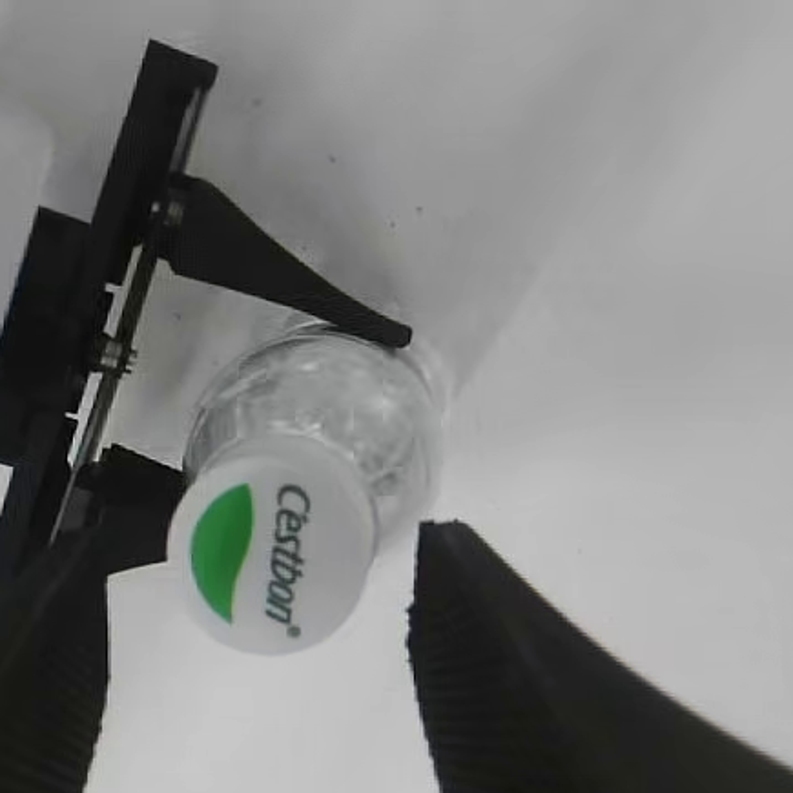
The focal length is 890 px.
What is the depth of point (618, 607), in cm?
29.8
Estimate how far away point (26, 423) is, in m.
0.211
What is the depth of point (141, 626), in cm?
32.7
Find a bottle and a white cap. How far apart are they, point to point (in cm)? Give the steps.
Bottle: at (312, 456), depth ≈ 13.4 cm
White cap: at (272, 536), depth ≈ 13.2 cm
Offset across the image ≈ 1.3 cm
Depth offset = 13.4 - 13.2 = 0.2 cm
Straight-line distance = √(offset across the image² + depth offset²) = √(1.3² + 0.2²) = 1.3 cm
